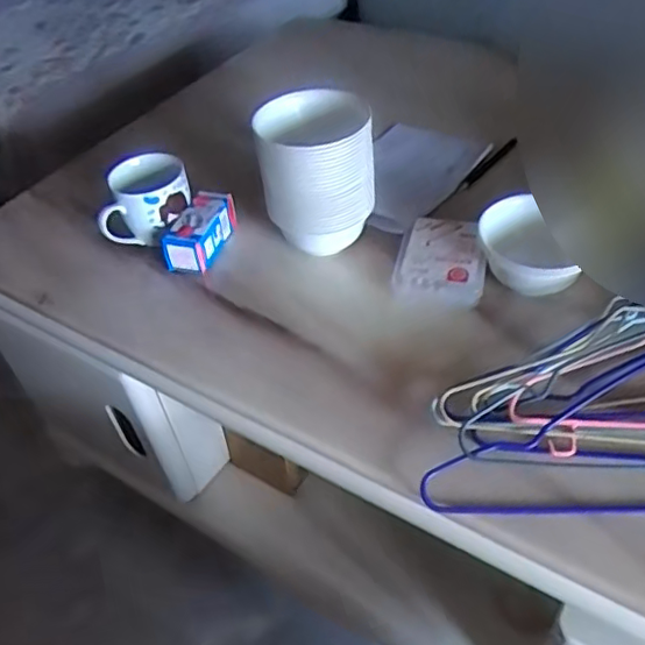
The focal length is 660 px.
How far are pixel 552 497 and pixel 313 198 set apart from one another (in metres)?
0.34

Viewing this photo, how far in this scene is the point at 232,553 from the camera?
0.93 meters

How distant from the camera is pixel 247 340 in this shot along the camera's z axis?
25.89 inches

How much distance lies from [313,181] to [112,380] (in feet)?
1.03

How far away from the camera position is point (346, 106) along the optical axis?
0.67m

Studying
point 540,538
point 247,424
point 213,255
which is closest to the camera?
point 540,538

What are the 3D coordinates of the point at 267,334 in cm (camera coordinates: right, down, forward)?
(-5.4, 1.2, 65.1)

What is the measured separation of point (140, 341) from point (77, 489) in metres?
0.48

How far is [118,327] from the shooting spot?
0.68 metres

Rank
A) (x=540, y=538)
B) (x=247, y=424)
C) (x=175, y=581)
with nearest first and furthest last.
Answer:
1. (x=540, y=538)
2. (x=247, y=424)
3. (x=175, y=581)

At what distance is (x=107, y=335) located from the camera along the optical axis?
67.4 centimetres

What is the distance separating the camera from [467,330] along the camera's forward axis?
0.61 meters

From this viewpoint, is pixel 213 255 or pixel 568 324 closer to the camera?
pixel 568 324

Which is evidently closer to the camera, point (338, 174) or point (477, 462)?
point (477, 462)

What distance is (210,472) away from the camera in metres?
0.93

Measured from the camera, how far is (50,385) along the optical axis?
2.869 ft

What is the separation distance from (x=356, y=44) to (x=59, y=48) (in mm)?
522

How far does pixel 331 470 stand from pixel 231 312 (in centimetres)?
20.3

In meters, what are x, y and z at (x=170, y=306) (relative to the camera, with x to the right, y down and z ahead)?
(-0.159, -0.016, 0.694)

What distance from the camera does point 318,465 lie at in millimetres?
573

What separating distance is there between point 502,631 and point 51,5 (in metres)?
1.36

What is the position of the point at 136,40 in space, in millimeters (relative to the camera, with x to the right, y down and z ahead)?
(-343, -522, 1226)

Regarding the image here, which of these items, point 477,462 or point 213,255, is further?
point 213,255
